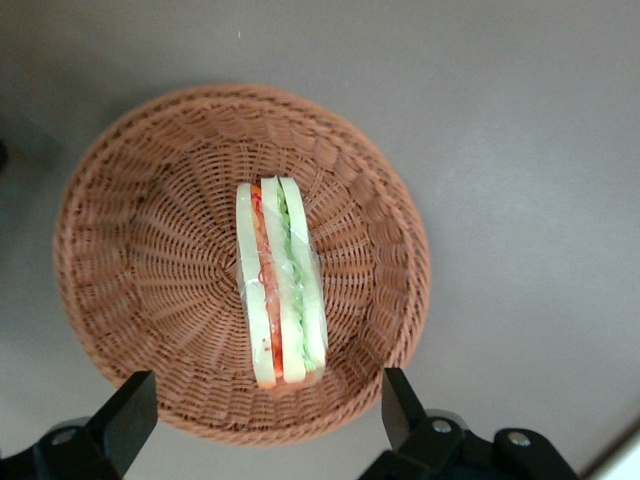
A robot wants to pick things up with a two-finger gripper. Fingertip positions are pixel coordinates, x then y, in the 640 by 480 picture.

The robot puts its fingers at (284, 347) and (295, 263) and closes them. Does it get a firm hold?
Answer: No

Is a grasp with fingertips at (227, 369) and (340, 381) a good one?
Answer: No

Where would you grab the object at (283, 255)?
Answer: [[226, 284], [349, 319]]

